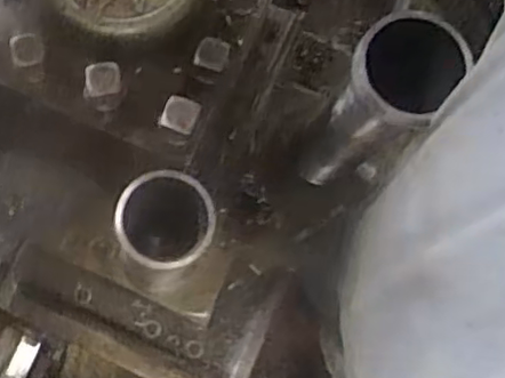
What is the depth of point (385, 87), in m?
0.402
